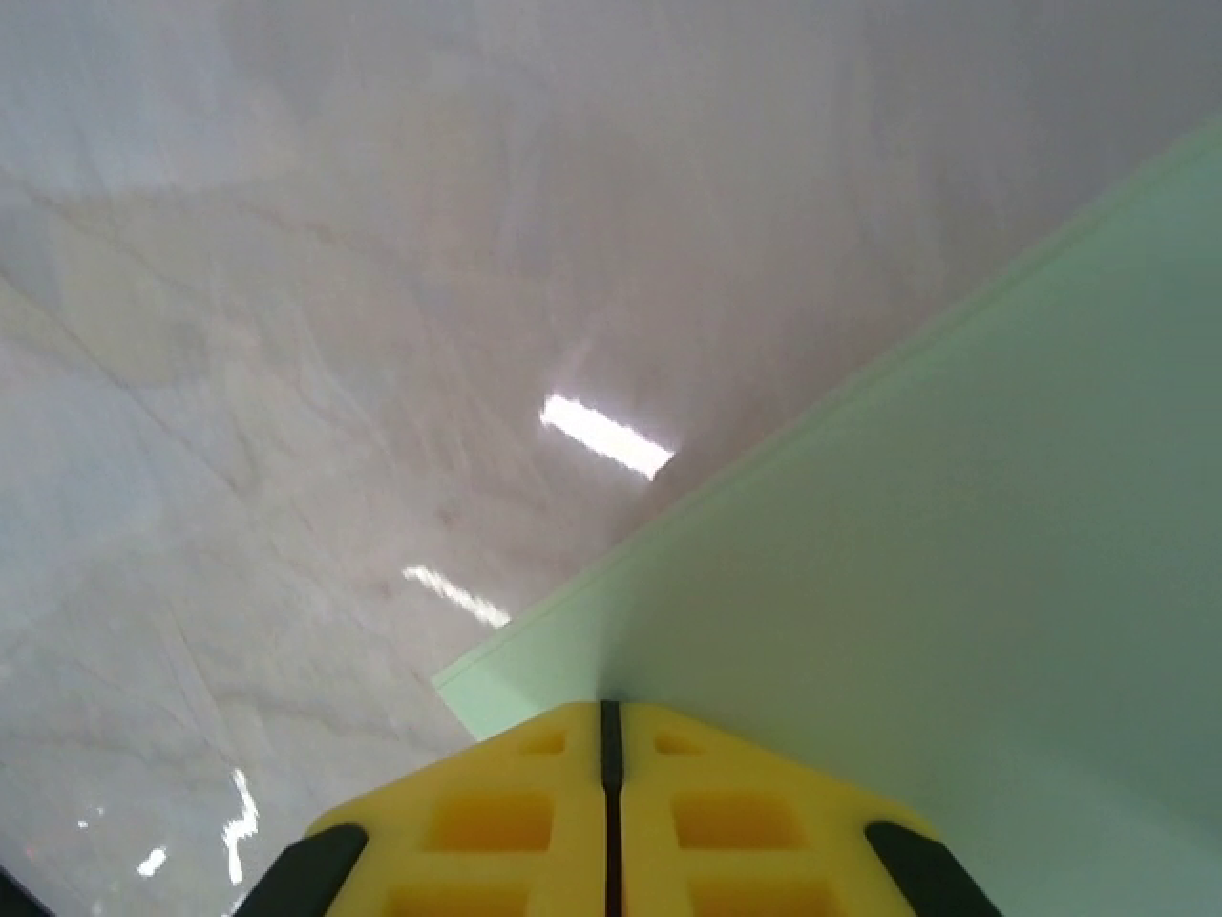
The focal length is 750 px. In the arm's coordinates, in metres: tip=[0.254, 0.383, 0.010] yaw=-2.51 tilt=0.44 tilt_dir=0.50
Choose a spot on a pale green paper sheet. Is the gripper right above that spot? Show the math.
Pale green paper sheet: at (948, 593)
Spot straight below the gripper: (616, 740)
Error right in the picture: about 0.032 m
Error up in the picture: about 0.031 m
Picture right, in the arm's axes = (cos(yaw), sin(yaw)) = (cos(-2.51), sin(-2.51)) = (-0.807, -0.590)
Picture up, in the arm's axes = (-sin(yaw), cos(yaw)) = (0.590, -0.807)
Move = error right * picture right + error up * picture up = 0.032 * (-0.807, -0.590) + 0.031 * (0.590, -0.807) = (-0.008, -0.044) m
Target = tip + move = (0.254, 0.383) + (-0.008, -0.044) = (0.246, 0.339) m
Length of the move = sqrt((-0.008)^2 + (-0.044)^2) = 0.045 m
Lined up (within 0.02 m)? 0.045 >= 0.02, so no
